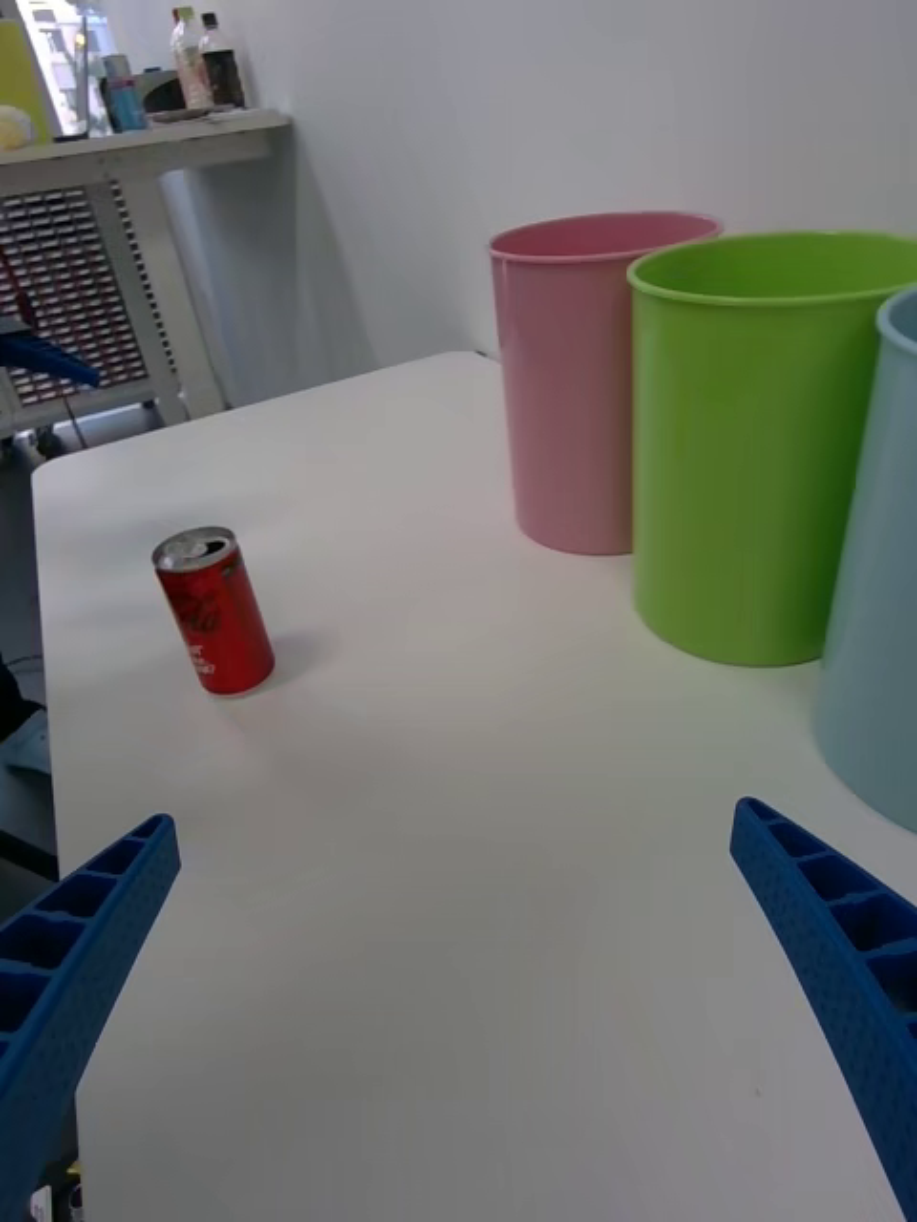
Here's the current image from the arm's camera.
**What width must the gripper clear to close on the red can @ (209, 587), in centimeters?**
5.0 cm.

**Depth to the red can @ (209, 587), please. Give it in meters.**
0.447 m.

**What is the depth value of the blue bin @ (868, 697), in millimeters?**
351 mm.

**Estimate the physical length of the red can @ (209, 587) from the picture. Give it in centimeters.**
10.9 cm.

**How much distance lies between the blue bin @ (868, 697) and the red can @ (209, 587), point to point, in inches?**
14.1 in.

